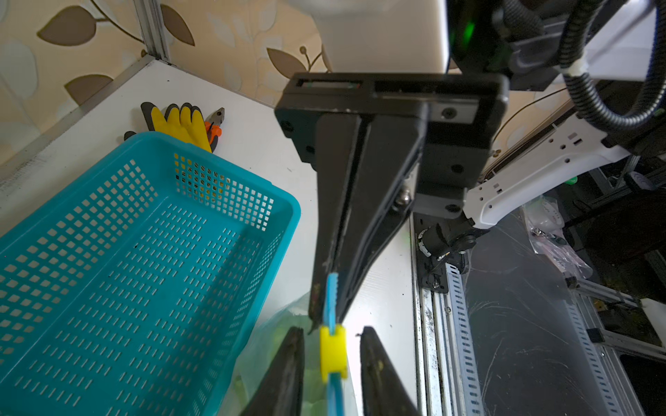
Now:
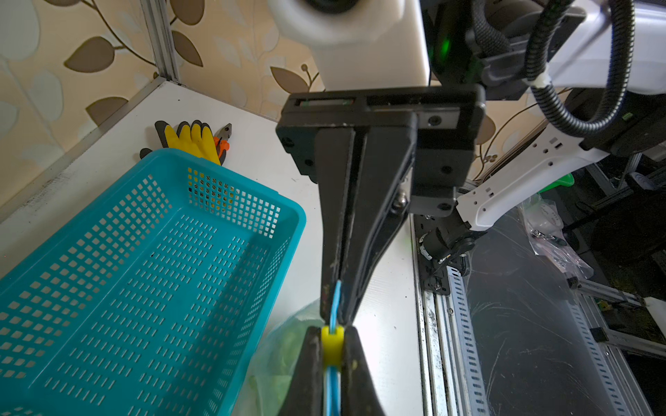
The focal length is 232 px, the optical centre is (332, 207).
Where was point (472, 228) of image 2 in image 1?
[476, 225]
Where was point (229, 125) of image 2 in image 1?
[222, 109]
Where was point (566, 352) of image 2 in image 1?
[563, 353]
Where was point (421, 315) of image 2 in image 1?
[418, 313]
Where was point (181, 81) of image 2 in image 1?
[171, 60]
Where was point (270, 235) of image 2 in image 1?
[262, 228]
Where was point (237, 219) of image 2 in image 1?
[228, 210]
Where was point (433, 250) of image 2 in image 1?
[432, 247]
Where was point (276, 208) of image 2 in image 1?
[269, 200]
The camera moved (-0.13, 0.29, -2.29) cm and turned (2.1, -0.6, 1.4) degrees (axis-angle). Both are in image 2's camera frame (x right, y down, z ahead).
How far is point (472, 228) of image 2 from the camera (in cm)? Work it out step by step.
Same point in image 1: (476, 225)
Lens distortion: small
Corrected for the turn = (476, 225) rotated by (-2.1, 0.6, -1.4) degrees = (480, 230)
Parallax in x = 480 - 472 = 8 px, too small to triangulate
Depth: about 43.2 cm
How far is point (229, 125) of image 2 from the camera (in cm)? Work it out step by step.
Same point in image 1: (222, 109)
Lens distortion: small
Corrected for the turn = (222, 109) rotated by (-2.1, 0.6, -1.4) degrees = (224, 122)
Parallax in x = 224 - 229 = -5 px, too small to triangulate
Depth: about 55.8 cm
